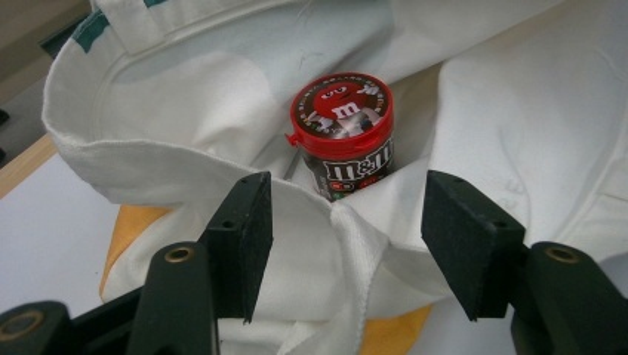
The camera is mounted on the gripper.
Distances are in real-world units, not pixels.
the point at (122, 36) / the point at (413, 21) distance ... 182 millimeters
the point at (147, 31) ↔ the point at (259, 51) distance ... 70 millimeters
measured depth of the point at (147, 31) ... 194 millimeters
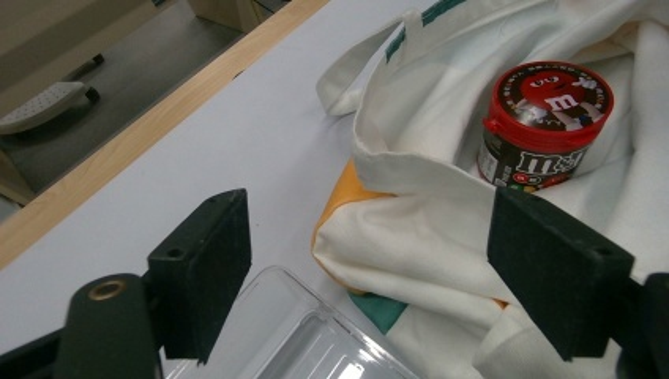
the point at (598, 326) / the point at (171, 207) distance ... 320 millimeters
the point at (123, 221) ↔ the point at (475, 30) distance ... 355 millimeters
measured depth of the point at (171, 207) ... 314 millimeters
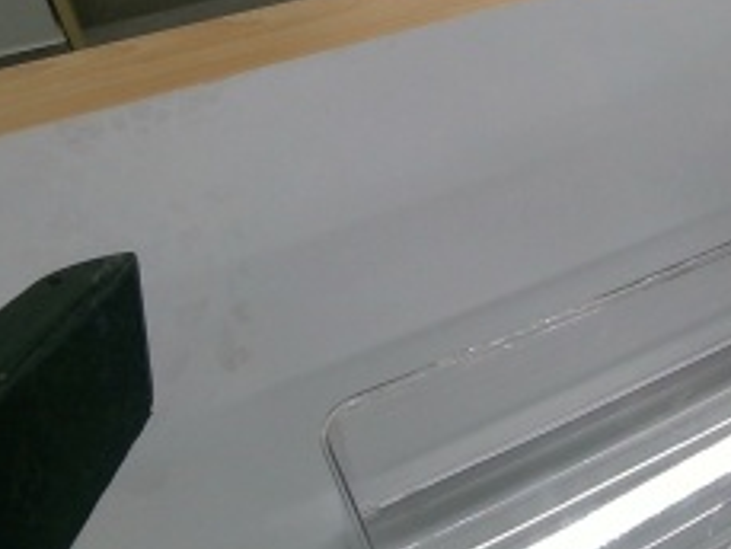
the point at (158, 221) / the point at (365, 534) distance ... 180 millimeters
the point at (119, 228) ↔ the point at (448, 11) distance ... 272 millimeters
measured depth of the point at (448, 11) ... 464 millimeters
